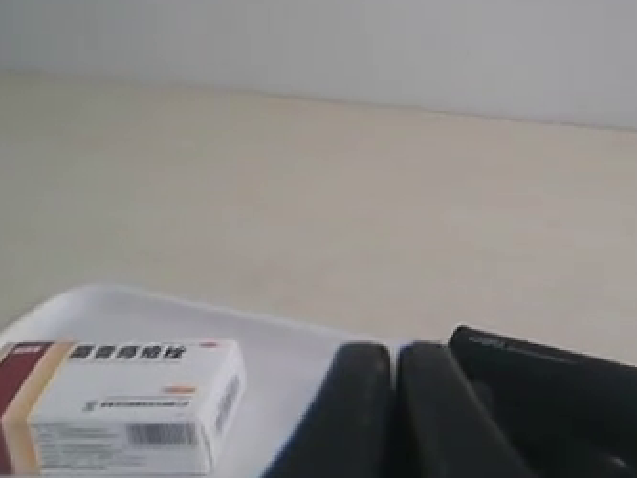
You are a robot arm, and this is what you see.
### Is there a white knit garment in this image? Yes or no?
No

